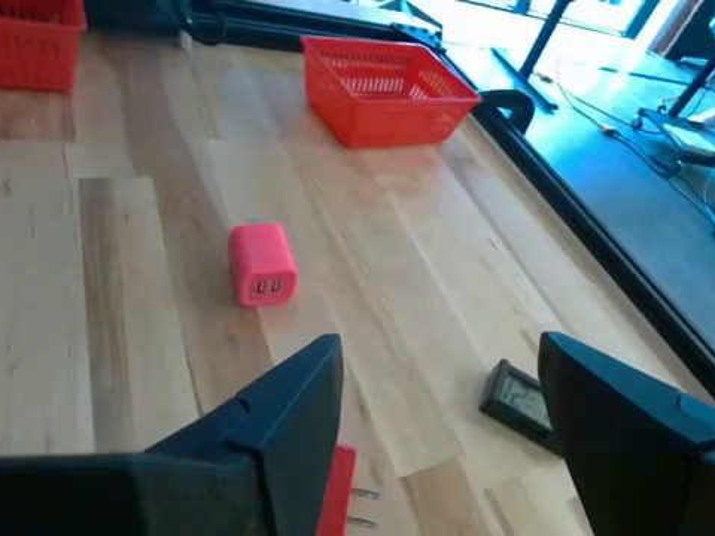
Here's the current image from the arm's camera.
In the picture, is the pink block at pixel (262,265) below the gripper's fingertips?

No.

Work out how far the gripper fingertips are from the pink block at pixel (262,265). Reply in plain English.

Measured at the fingertips, my distance to the pink block at pixel (262,265) is 7.6 inches.

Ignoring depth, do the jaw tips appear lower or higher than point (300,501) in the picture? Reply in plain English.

In the picture, the jaw tips appear higher than point (300,501).

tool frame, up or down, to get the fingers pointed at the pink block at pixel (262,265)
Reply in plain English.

For pointing at the pink block at pixel (262,265), the required vertical shift in the gripper's frame is down.

